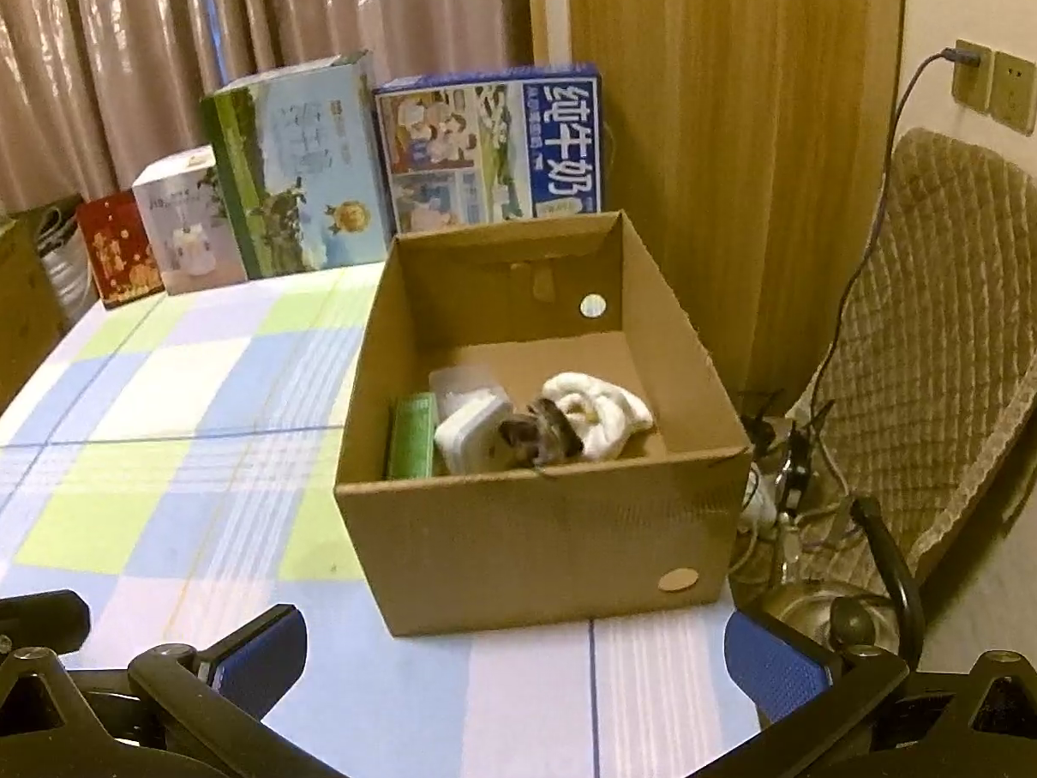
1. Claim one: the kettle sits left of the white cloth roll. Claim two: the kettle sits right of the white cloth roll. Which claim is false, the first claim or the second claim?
the first claim
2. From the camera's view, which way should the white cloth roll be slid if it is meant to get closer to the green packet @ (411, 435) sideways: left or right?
left
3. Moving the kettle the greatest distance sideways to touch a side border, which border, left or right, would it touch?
left
